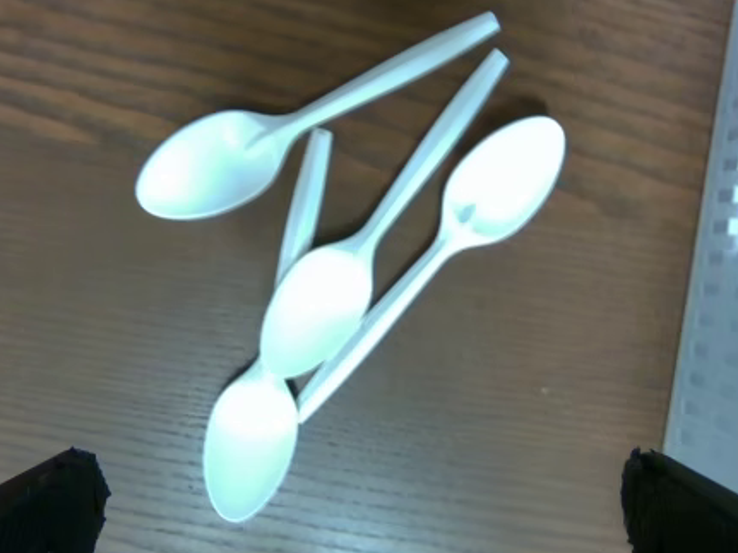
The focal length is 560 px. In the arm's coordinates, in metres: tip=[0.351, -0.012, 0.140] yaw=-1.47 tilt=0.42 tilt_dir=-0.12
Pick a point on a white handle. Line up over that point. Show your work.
White handle: pixel (336, 370)
Spot straight below the gripper: (319, 351)
Gap right in the picture ≈ 0.008 m
Gap up in the picture ≈ -0.010 m
Picture right, in the arm's axes = (cos(yaw), sin(yaw)) = (cos(-1.47), sin(-1.47)) = (0.101, -0.995)
Picture up, in the arm's axes = (-sin(yaw), cos(yaw)) = (0.995, 0.101)
Move = gap right · picture right + gap up · picture up = 0.008 · (0.101, -0.995) + (-0.010) · (0.995, 0.101) = (-0.009, -0.009) m
Target = tip + move = (0.351, -0.012) + (-0.009, -0.009) = (0.342, -0.021) m
Length of the move = √((-0.009)² + (-0.009)²) = 0.013 m
Lined up to begin with (within 0.02 m)? 0.013 < 0.02, so yes
